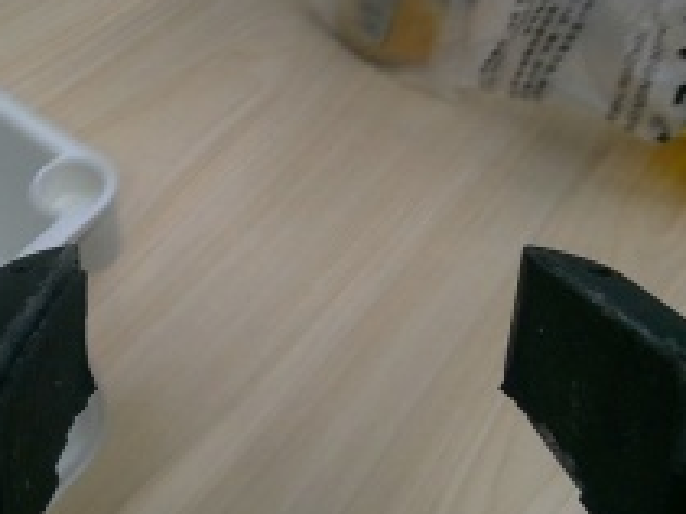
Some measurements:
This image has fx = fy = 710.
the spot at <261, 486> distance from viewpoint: 20.3 centimetres.
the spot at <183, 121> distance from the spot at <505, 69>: 12.5 centimetres.
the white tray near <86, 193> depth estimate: 15.6 centimetres.
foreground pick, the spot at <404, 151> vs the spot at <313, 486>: The spot at <313, 486>.
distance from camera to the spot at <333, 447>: 21.3 centimetres.
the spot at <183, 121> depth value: 27.8 centimetres.
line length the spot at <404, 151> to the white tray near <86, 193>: 15.7 centimetres.
